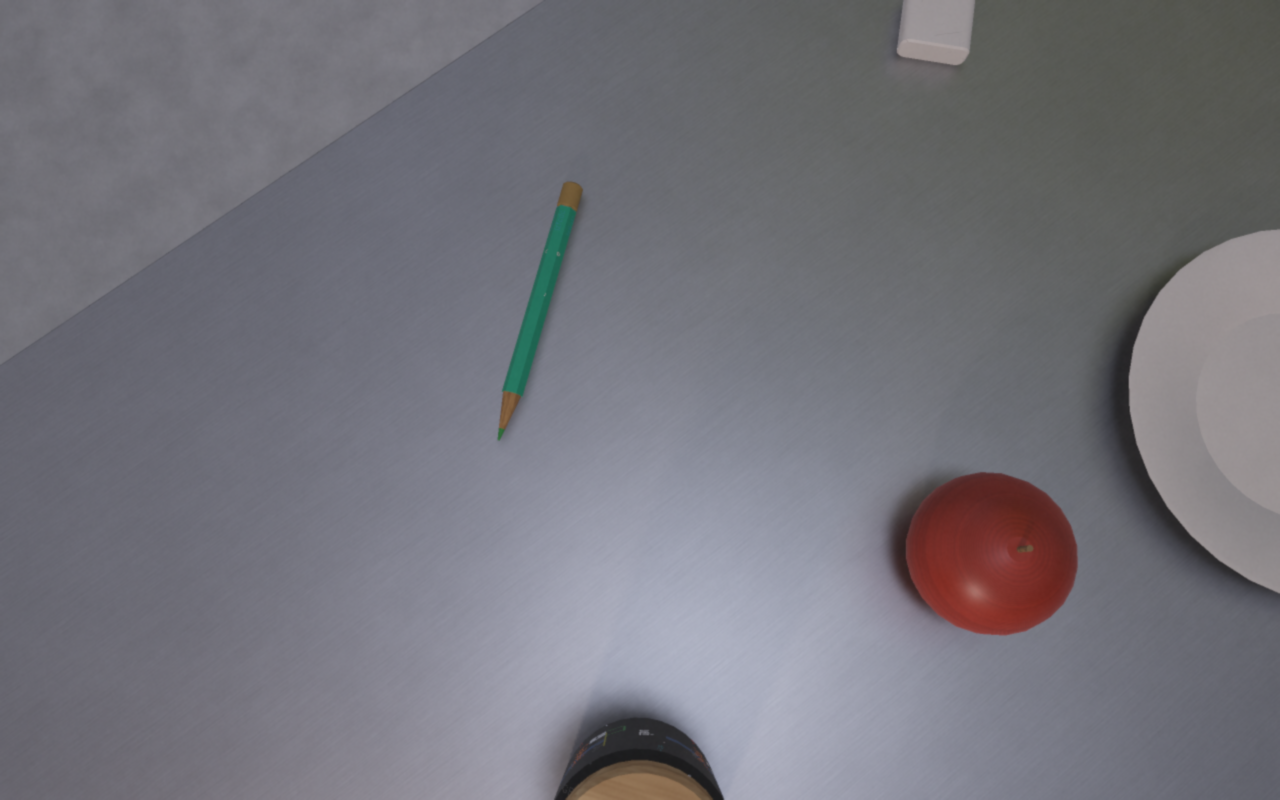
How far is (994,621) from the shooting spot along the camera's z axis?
383 millimetres

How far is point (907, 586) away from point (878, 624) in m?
0.023

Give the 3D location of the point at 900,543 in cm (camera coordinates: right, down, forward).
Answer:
(12.6, 6.9, 44.0)

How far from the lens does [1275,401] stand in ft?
1.481

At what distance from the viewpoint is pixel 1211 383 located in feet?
1.487

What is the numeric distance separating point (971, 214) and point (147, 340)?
427 mm

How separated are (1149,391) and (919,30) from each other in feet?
0.716

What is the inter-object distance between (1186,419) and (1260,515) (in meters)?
0.056

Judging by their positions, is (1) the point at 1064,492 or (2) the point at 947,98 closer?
(1) the point at 1064,492

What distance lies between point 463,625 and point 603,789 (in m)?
0.140

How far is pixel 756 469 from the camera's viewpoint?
0.447 metres

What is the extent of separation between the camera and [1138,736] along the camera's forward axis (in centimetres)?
42.3

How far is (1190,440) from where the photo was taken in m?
0.443

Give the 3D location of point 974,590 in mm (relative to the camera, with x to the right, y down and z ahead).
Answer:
(139, 79, 378)

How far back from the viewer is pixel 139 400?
1.487 ft

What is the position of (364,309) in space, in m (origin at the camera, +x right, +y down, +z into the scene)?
(-0.140, -0.046, 0.463)

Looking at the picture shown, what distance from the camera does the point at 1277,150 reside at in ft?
1.586

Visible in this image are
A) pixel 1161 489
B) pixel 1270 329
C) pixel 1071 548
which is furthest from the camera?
pixel 1270 329

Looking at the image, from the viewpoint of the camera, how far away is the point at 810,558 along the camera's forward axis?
439 mm

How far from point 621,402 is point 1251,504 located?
0.308m

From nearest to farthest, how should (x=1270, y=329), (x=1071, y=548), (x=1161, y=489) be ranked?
(x=1071, y=548)
(x=1161, y=489)
(x=1270, y=329)

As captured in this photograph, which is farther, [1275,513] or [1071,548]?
[1275,513]
